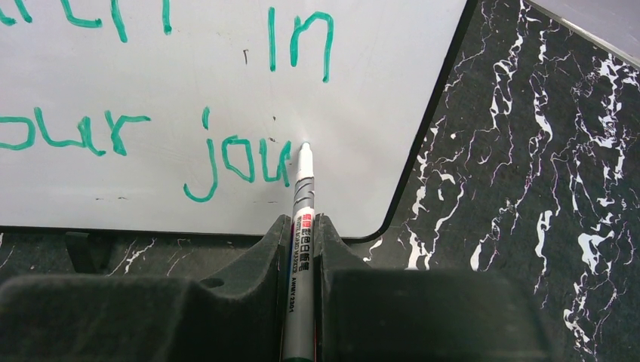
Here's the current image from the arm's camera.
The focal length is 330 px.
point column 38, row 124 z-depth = 0.17 metres.
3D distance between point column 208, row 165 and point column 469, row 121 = 0.27 metres.
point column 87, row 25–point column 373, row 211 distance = 0.19 metres.
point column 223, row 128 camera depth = 0.18 metres.
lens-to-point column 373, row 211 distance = 0.23 metres.
